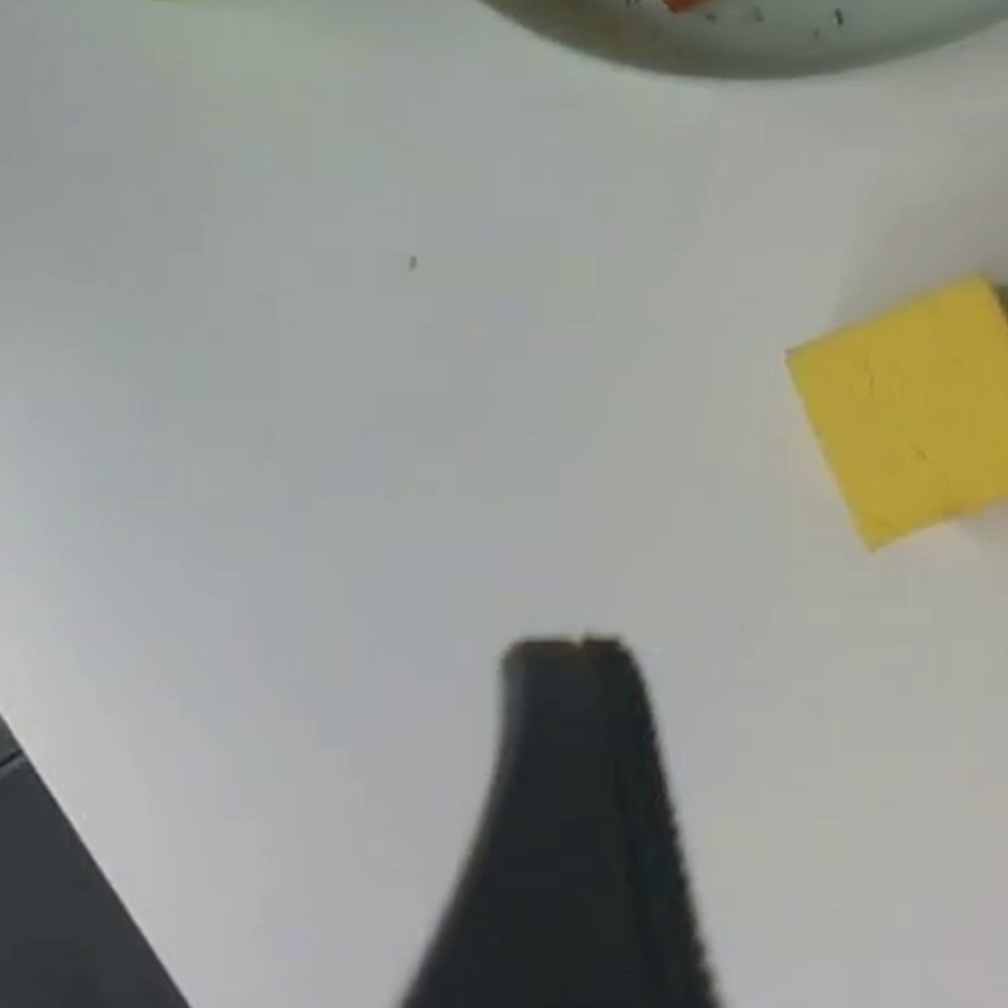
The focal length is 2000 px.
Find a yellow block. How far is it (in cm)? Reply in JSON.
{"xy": [916, 384], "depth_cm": 32.9}
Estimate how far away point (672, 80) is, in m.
0.36
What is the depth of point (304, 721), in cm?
40.5
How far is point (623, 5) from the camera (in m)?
0.38
